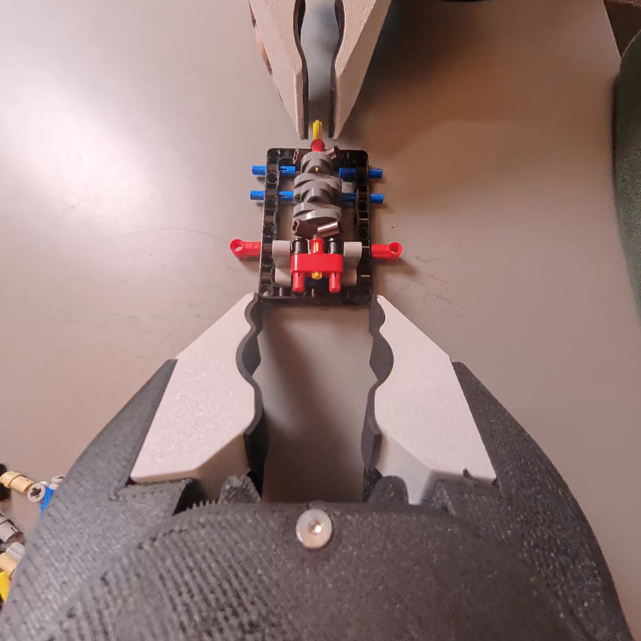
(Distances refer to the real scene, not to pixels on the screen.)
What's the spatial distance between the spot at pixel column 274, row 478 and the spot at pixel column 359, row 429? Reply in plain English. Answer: approx 0.045 meters
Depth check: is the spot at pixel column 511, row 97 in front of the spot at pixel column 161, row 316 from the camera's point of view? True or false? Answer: False
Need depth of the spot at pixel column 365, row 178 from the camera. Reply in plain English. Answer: Its depth is about 0.165 meters.
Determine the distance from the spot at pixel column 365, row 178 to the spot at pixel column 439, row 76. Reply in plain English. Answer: I'd say 0.095 meters.
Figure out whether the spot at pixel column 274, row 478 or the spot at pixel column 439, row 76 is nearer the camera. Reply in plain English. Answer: The spot at pixel column 274, row 478, it seems.
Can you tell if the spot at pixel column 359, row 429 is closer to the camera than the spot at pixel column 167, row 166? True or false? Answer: True
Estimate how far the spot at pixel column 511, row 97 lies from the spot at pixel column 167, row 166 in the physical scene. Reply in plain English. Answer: Roughly 0.213 meters.
